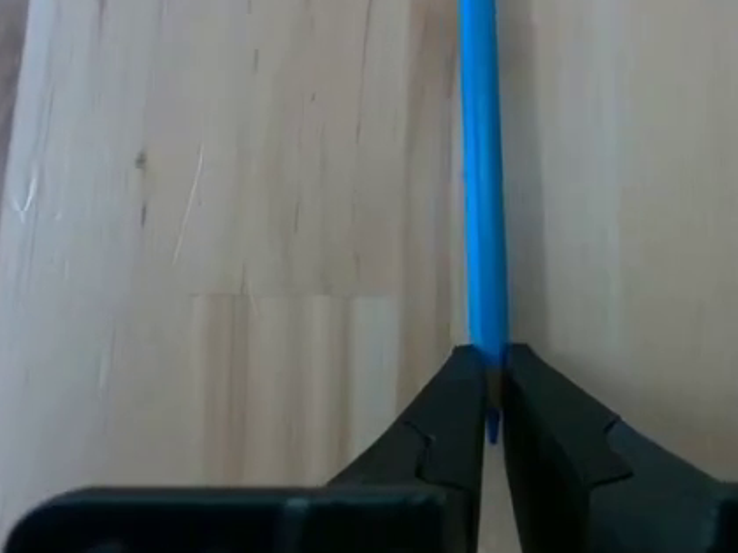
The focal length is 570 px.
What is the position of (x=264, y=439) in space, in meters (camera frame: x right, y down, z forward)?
(-0.020, 0.032, 0.113)

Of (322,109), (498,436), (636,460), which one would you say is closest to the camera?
(636,460)

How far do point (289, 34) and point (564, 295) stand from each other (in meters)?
0.079

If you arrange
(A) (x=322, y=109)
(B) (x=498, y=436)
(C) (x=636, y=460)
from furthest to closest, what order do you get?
(A) (x=322, y=109) → (B) (x=498, y=436) → (C) (x=636, y=460)

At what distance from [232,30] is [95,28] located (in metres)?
0.031

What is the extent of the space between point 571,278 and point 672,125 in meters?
0.037

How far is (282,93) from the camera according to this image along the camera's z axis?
0.121 meters

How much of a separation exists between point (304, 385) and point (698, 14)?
10.8 centimetres

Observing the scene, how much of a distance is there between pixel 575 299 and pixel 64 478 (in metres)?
0.106

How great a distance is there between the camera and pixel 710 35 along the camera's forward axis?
106mm

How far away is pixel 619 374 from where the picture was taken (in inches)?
4.01

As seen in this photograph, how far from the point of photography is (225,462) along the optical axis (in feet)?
0.375

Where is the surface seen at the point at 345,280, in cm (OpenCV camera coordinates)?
(-0.4, 0.1, 11.4)

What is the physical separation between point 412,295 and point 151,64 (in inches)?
2.95

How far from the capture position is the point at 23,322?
0.126m

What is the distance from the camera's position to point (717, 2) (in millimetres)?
106

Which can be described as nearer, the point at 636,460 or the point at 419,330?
the point at 636,460

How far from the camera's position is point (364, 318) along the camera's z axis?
11.3 cm

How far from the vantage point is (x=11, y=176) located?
13.1cm

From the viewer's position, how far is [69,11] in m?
0.133

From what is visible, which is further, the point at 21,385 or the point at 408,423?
the point at 21,385

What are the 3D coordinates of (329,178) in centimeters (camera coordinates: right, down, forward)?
(-0.8, -2.0, 11.7)

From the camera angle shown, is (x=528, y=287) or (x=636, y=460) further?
(x=528, y=287)
